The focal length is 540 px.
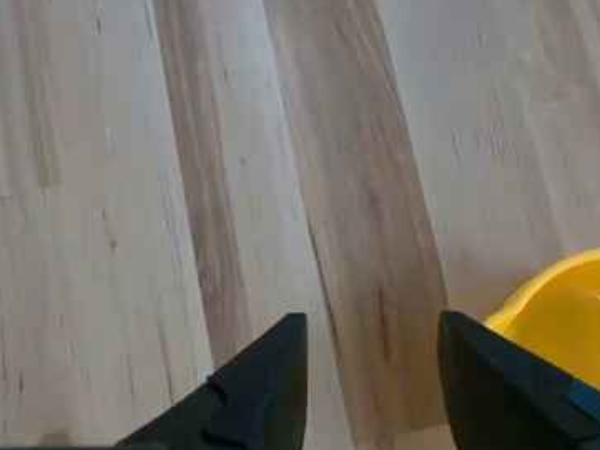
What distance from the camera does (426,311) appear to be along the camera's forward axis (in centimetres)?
19.1

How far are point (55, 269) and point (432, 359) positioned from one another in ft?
0.478

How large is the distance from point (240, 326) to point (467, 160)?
0.341 feet

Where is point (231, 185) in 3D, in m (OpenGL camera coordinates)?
(-0.026, 0.015, -0.207)

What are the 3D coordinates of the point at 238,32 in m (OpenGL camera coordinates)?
(-0.024, 0.076, -0.218)

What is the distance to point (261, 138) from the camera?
0.209 metres

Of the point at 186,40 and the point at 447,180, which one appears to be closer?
the point at 447,180

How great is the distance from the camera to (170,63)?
219 mm

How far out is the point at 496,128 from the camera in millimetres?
199

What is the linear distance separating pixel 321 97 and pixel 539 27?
0.287 feet

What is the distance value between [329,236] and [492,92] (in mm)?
82

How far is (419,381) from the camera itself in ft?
0.613

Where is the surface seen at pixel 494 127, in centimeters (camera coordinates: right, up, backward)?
(7.3, 3.7, -19.9)

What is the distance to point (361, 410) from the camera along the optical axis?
0.615 ft

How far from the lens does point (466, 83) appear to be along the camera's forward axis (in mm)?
203

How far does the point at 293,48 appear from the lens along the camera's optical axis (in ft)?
0.701

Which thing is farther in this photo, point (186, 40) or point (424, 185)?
point (186, 40)

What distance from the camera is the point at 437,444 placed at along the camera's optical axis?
0.182 m

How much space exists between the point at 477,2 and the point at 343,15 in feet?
0.172

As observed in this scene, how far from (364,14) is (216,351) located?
141 millimetres

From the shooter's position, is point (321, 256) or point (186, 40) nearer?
point (321, 256)
